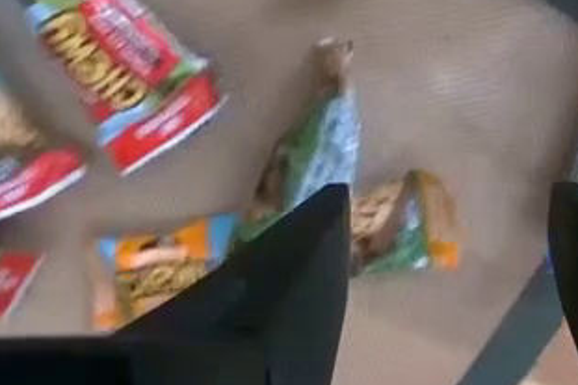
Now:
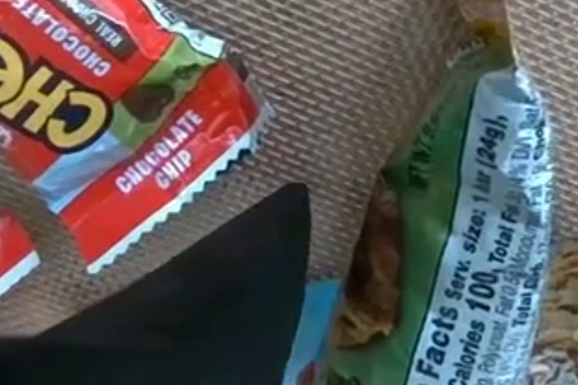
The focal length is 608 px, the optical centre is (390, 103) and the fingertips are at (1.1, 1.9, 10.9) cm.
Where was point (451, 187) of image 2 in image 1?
[312, 148]
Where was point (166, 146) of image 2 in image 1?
[169, 113]
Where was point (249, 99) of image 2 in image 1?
[215, 93]
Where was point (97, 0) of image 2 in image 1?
[148, 38]
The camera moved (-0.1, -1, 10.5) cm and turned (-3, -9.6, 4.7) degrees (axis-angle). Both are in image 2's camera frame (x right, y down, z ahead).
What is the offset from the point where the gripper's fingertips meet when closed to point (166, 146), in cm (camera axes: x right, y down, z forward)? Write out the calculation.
Same point in image 1: (169, 113)
Lens distortion: small
With the camera's turn undone = (169, 113) rotated by (3, 9.6, -4.7) degrees = (279, 95)
Parallax in x = 279 - 166 = 113 px
Pixels from centre = 279 - 390 = -111 px
Depth = (focal length * move right - pixels from centre * move ahead) / parallax = (608 * (-0.1) - (-111) * 10.5) / 113 = (-60.8 - (-1165.5)) / 113 = 1104.7 / 113 = 9.8 cm
Right of the camera = (x - centre x) * depth / focal length = (166 - 390) * 9.8 / 608 = -3.6 cm
Down from the camera = (y - centre y) * depth / focal length = (146 - 103) * 9.8 / 608 = 0.7 cm
Offset = (right, down, depth) - fingertips = (-3.6, 0.7, 9.8) - (1.1, 1.9, 10.9) = (-4.7, -1.2, -1.1) cm
Would the fingertips close on that exact spot? maybe
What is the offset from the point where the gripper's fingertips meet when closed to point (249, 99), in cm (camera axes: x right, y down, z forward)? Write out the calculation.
Same point in image 1: (215, 93)
Lens distortion: small
With the camera's turn undone = (215, 93) rotated by (3, 9.6, -4.7) degrees = (319, 72)
Parallax in x = 319 - 249 = 70 px
Pixels from centre = 319 - 390 = -71 px
Depth = (focal length * move right - pixels from centre * move ahead) / parallax = (608 * (-0.1) - (-71) * 10.5) / 70 = (-60.8 - (-745.5)) / 70 = 684.7 / 70 = 9.8 cm
Right of the camera = (x - centre x) * depth / focal length = (249 - 390) * 9.8 / 608 = -2.3 cm
Down from the camera = (y - centre y) * depth / focal length = (99 - 103) * 9.8 / 608 = -0.1 cm
Offset = (right, down, depth) - fingertips = (-2.3, -0.1, 9.8) - (1.1, 1.9, 10.9) = (-3.4, -2.0, -1.1) cm
Would the fingertips close on that exact spot? no
